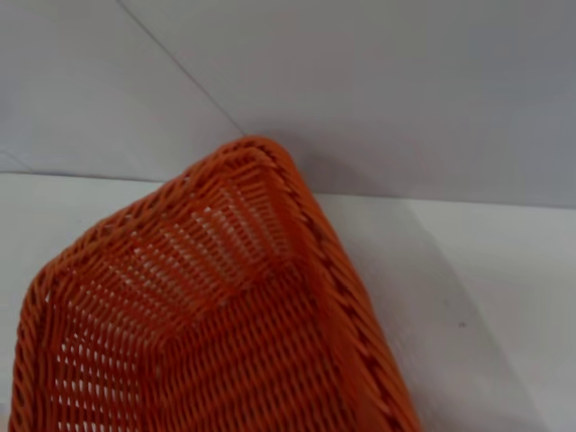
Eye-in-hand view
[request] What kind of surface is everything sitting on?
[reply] A plain white surface.
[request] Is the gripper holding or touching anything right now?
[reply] No gripper fingers are visible, and nothing is seen being held.
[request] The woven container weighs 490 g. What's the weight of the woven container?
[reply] The woven container weighs 490 g.
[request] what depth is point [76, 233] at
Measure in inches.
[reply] 20.9
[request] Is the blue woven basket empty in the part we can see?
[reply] Looks empty, but it's orange-red, not blue.
